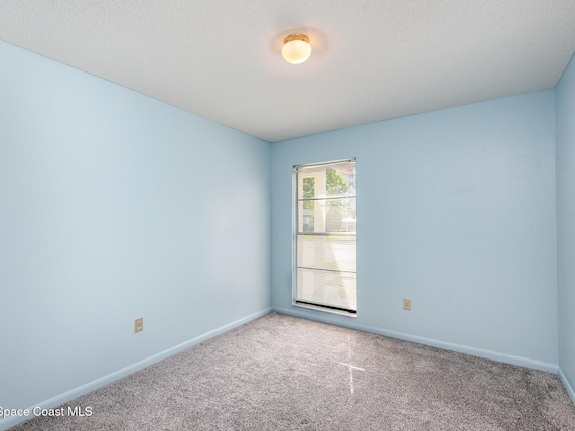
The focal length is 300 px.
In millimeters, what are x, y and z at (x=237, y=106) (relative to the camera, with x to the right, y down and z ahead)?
(-511, -1098, 3020)

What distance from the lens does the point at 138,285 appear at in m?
2.64

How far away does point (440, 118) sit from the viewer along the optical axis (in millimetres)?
3169

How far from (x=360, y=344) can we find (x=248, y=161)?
8.32ft

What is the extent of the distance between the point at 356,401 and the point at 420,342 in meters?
1.37

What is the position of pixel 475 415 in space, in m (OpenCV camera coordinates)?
(1.25, 1.33, 2.06)

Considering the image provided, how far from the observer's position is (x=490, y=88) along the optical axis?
266cm

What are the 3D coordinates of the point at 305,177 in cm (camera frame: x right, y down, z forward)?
(24, -52, 416)

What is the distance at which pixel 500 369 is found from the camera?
2.71 metres

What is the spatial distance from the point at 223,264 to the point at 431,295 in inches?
90.2

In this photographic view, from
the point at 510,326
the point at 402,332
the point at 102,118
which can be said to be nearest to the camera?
the point at 102,118

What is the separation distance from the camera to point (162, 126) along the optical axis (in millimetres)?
2875

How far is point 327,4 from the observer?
163 cm

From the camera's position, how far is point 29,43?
1.91 m

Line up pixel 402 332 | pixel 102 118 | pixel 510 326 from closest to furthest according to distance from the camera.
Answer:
pixel 102 118
pixel 510 326
pixel 402 332

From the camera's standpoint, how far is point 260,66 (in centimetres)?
226

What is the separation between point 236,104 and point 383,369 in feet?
9.20

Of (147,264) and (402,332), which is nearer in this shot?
(147,264)

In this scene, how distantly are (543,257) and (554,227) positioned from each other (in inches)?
10.7

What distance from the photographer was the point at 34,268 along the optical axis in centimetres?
198

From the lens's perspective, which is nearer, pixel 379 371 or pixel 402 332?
pixel 379 371

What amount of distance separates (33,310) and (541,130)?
4.22 meters

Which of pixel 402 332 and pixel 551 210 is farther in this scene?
pixel 402 332
